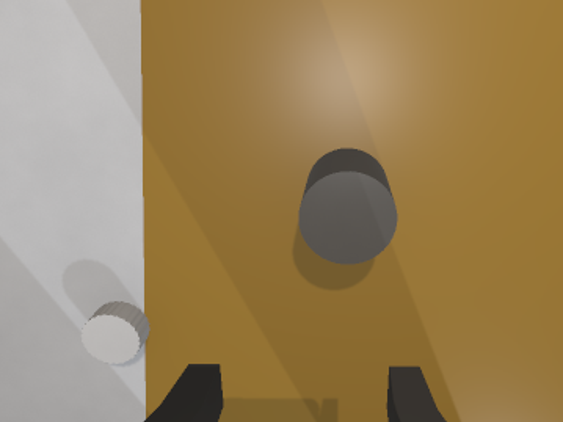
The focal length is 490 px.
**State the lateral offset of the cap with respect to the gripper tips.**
127 mm to the left

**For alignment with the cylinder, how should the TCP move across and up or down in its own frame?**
11 mm to the right and 12 mm up

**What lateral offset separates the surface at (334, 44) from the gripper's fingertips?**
5 mm to the right

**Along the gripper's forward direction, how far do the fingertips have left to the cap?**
144 mm

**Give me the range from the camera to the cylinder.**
227 mm

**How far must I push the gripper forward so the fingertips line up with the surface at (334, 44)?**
163 mm

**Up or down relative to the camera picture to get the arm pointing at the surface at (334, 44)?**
up

